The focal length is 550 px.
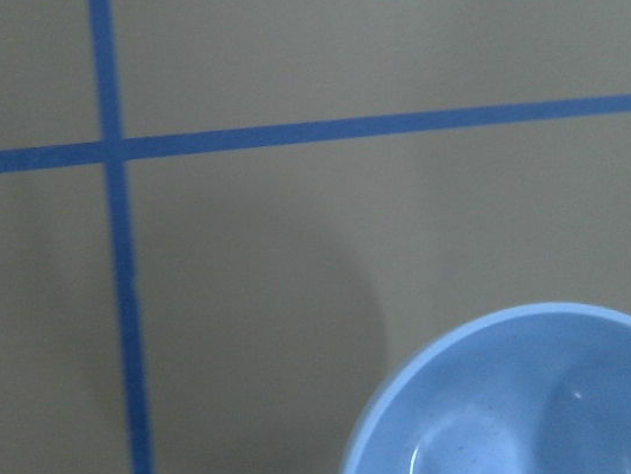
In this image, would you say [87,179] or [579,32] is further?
[579,32]

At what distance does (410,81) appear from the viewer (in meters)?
0.284

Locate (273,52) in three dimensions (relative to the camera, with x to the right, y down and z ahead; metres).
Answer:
(-0.020, -0.089, 0.267)

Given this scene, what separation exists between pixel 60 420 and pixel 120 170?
0.115 meters

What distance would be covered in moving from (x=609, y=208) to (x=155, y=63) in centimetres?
25.5

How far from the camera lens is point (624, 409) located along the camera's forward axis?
20.0 centimetres

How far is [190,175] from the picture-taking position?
0.256 metres

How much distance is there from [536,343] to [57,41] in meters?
0.238

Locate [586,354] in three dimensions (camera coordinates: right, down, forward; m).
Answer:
(0.099, 0.043, 0.201)

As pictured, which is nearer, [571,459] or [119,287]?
[571,459]

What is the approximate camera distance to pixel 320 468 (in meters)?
0.266

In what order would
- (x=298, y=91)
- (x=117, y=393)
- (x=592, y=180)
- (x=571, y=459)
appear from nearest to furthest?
(x=571, y=459)
(x=117, y=393)
(x=298, y=91)
(x=592, y=180)

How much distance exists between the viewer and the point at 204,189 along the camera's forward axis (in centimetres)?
25.7

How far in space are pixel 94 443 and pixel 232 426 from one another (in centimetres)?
6.2

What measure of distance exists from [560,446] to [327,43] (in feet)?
0.679

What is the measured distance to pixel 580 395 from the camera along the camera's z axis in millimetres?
206

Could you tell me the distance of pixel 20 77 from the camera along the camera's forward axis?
24.0 cm

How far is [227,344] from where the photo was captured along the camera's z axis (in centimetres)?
25.7

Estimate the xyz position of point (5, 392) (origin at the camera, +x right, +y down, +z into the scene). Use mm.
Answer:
(-136, 68, 233)

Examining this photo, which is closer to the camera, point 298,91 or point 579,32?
point 298,91

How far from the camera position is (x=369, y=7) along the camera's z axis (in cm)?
28.0

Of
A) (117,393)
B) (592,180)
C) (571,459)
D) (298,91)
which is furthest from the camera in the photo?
(592,180)

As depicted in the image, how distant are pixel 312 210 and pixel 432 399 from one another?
10.6cm
